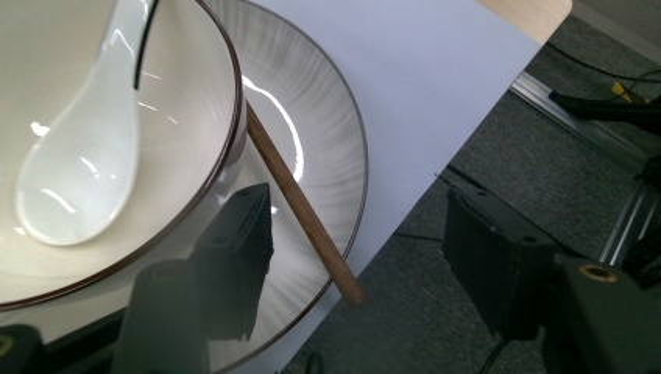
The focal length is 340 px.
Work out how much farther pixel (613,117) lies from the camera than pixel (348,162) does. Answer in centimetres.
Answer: 86.1
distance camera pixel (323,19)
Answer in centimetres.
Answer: 21.2
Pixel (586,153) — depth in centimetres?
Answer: 106.3
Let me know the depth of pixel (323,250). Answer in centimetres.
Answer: 12.9
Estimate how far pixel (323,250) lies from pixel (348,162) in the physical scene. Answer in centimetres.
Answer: 4.6
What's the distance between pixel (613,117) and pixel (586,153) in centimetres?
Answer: 12.2
